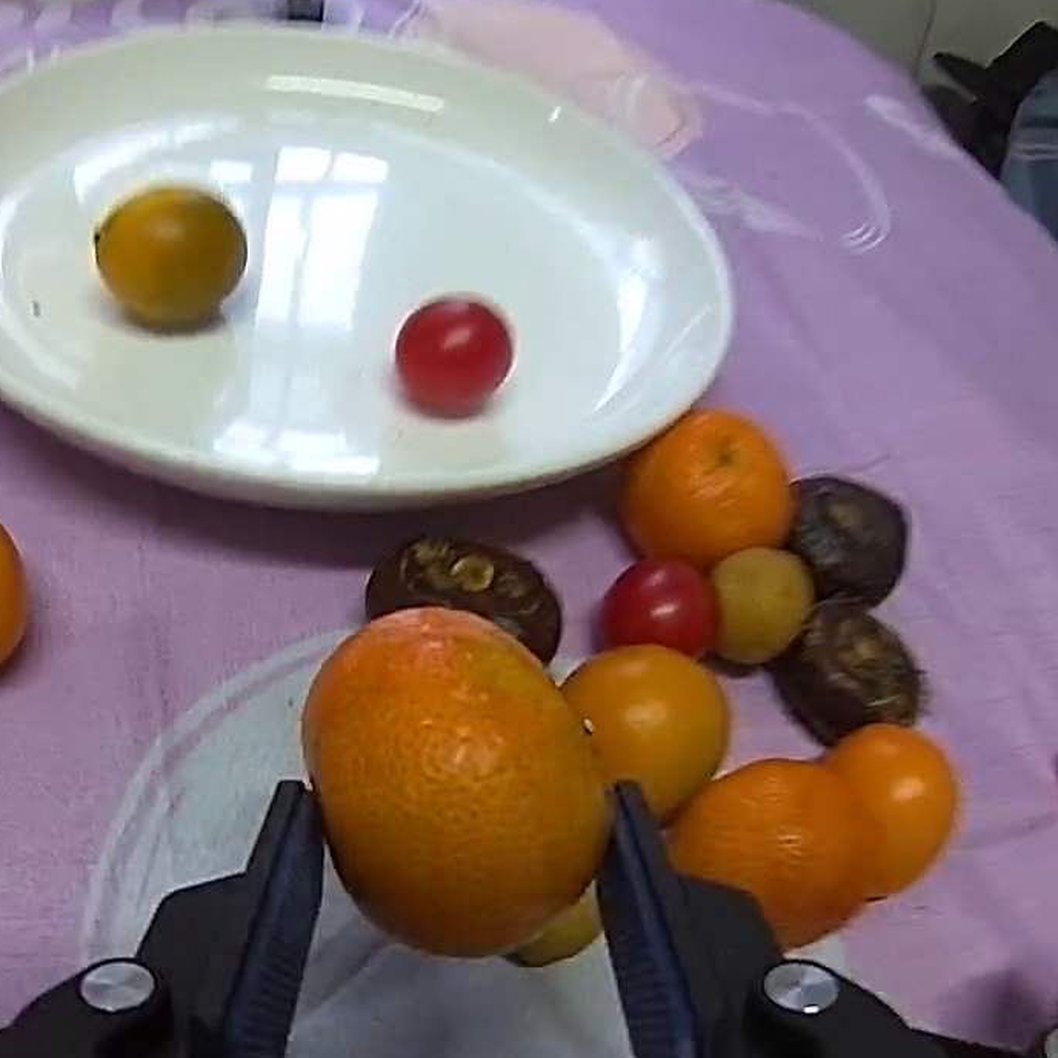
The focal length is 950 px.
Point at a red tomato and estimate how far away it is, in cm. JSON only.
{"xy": [455, 345], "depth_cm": 23.4}
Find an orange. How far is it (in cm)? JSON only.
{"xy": [448, 755], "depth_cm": 9.9}
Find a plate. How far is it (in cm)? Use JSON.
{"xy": [388, 171], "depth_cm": 32.5}
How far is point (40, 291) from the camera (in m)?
0.25
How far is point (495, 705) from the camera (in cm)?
10.5
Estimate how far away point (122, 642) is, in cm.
19.7
